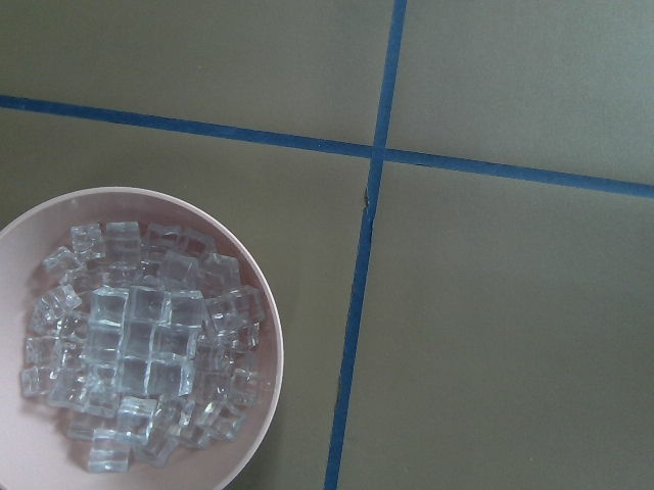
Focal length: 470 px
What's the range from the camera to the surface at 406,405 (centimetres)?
Looking through the camera, the surface at 406,405 is about 37.4 centimetres away.
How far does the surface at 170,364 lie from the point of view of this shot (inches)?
From the lens, the surface at 170,364 is about 12.7 inches away.
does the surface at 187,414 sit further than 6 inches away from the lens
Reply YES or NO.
YES
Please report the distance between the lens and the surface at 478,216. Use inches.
Seen from the camera, the surface at 478,216 lies at a depth of 14.9 inches.
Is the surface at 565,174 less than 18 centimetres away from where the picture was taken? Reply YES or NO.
NO
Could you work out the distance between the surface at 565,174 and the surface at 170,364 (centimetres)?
The vector from the surface at 565,174 to the surface at 170,364 has a length of 33.5 centimetres.
